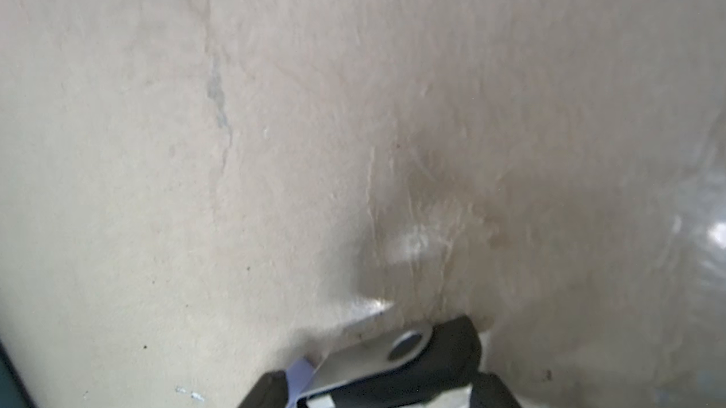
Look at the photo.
Q: For a student exercise: find the displacement, in the gripper frame, from the fingertips to the black usb flash drive at pixel (389, 375). Reply in plain English.
A: The black usb flash drive at pixel (389, 375) is 0.002 m right, 0.005 m up and 0.003 m forward.
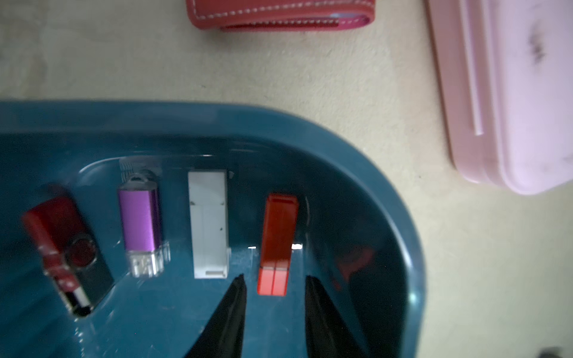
Q: For a student exercise: find the displacement, in the gripper frame, from the fingertips to the red usb flash drive. Reply in plain English.
A: The red usb flash drive is 0.000 m left, 0.019 m up and 0.016 m forward.
